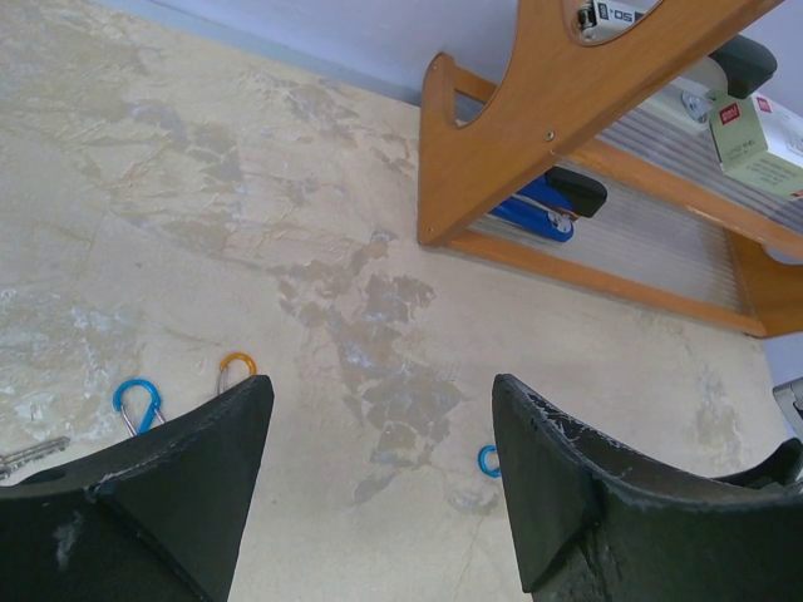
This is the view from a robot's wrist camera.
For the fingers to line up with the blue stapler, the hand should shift 14.5 cm to the right.
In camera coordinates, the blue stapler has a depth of 42.7 cm.
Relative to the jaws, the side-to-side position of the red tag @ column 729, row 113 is 25.4 cm to the right.
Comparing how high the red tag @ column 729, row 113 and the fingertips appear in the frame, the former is higher.
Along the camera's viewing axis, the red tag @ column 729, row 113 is 36.6 cm out.
